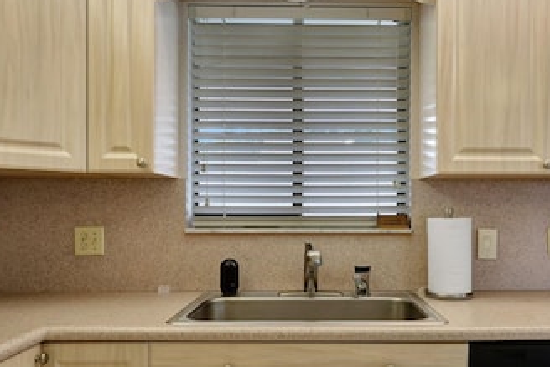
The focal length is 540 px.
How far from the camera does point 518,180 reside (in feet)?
6.81

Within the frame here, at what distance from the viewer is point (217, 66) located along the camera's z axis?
7.42ft

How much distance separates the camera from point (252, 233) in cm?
216

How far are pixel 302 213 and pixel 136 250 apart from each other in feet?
2.20

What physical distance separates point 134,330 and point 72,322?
213 mm

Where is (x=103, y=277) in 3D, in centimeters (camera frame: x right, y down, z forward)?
(-66, 37, 217)

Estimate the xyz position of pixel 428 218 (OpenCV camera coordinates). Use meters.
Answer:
(0.59, 0.13, 2.01)

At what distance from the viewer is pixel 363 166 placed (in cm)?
222

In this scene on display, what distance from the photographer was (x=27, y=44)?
1793 millimetres

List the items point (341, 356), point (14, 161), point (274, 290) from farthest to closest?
1. point (274, 290)
2. point (14, 161)
3. point (341, 356)

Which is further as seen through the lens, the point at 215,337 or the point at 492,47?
the point at 492,47

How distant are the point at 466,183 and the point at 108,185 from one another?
1414 millimetres

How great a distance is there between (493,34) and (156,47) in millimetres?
1142

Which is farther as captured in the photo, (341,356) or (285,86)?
(285,86)

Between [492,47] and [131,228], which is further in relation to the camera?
[131,228]

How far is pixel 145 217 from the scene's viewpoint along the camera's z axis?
7.17 feet

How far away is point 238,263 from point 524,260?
3.73ft

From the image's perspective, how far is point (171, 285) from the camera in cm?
215

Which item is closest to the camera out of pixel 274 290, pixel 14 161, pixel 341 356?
pixel 341 356

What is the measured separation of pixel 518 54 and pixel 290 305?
120cm

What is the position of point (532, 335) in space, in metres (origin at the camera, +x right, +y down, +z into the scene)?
(0.71, 0.42, 1.41)

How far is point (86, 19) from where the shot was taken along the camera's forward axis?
1890 mm

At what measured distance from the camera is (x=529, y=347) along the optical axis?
141 cm
